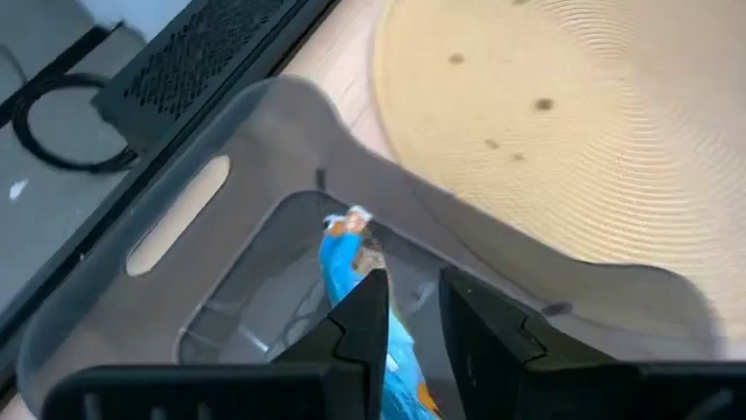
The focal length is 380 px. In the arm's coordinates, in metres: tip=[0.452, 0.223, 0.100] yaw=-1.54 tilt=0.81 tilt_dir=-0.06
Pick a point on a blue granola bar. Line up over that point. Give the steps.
Blue granola bar: pixel (342, 252)
Where the gripper would land: (380, 331)
Offset right in the picture: about -0.020 m
Offset up in the picture: about 0.029 m
Picture right, in the arm's axes = (cos(yaw), sin(yaw)) = (cos(-1.54), sin(-1.54)) = (0.031, -1.000)
Picture up, in the arm's axes = (-sin(yaw), cos(yaw)) = (1.000, 0.031)
Move = offset right * picture right + offset up * picture up = -0.020 * (0.031, -1.000) + 0.029 * (1.000, 0.031) = (0.028, 0.021) m
Target = tip + move = (0.452, 0.223) + (0.028, 0.021) = (0.480, 0.244) m
Length of the move = sqrt(0.028^2 + 0.021^2) = 0.035 m
Lined up to begin with (within 0.02 m)? 0.035 >= 0.02, so no
